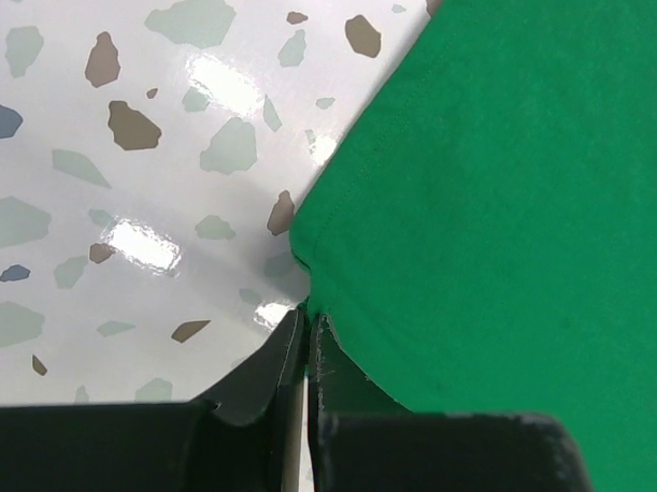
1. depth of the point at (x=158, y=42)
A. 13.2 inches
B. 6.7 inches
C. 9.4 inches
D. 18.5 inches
B. 6.7 inches
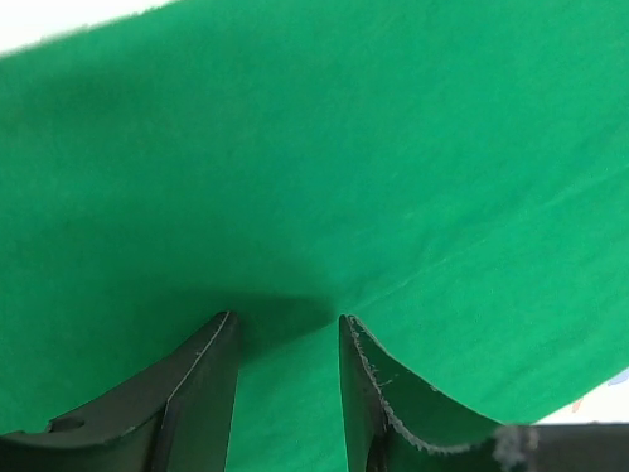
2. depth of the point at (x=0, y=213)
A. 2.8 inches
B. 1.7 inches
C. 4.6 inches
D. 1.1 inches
C. 4.6 inches
